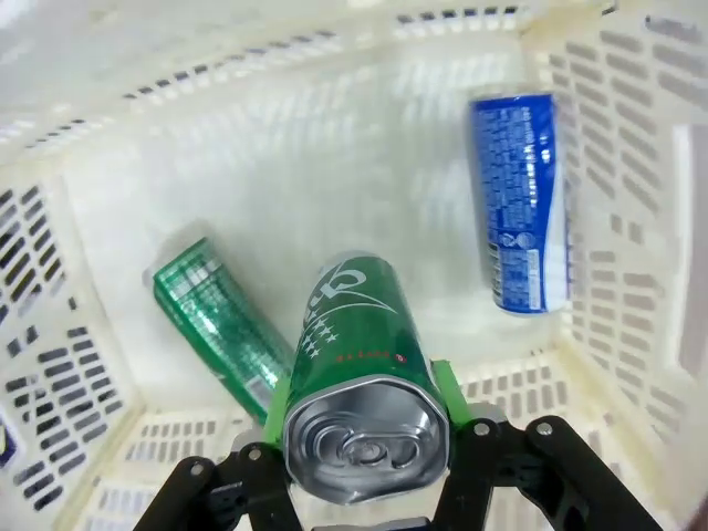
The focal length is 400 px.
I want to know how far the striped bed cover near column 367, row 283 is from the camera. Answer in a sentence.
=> I can't see the striped bed cover here.
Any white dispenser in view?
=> no
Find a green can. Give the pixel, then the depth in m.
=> column 356, row 366, 0.109 meters
